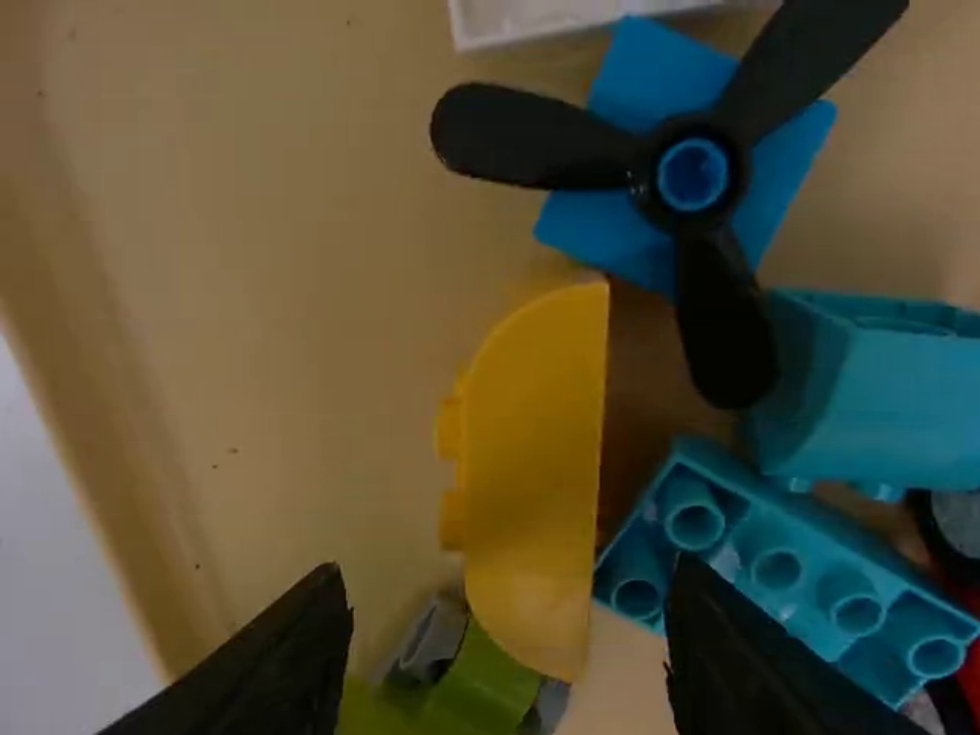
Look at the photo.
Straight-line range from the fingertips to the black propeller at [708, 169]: 7 cm.
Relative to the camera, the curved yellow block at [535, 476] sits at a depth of 9 cm.
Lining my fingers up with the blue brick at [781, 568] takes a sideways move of 5 cm right.
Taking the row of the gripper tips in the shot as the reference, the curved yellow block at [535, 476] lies above it.
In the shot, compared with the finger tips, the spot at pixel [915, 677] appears lower.
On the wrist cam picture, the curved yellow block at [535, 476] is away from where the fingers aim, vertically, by 2 cm up.
